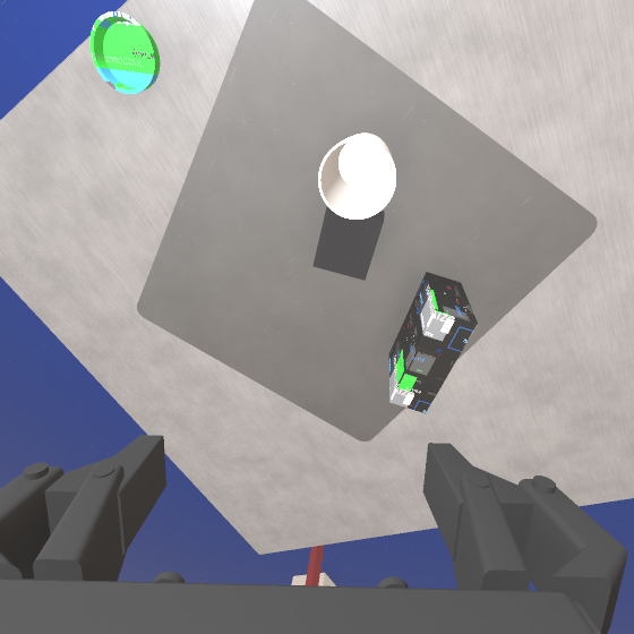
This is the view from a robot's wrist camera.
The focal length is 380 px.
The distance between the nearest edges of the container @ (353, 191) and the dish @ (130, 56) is 20.2 centimeters.
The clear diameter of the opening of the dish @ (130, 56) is 6.1 centimeters.
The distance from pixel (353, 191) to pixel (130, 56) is 27.0 centimeters.
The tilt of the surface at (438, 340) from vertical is 90 degrees.
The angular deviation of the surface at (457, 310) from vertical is 0 degrees.
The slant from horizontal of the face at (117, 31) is 1 degree.
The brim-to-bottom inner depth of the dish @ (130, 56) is 1.2 centimeters.
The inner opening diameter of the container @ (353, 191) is 6.1 centimeters.
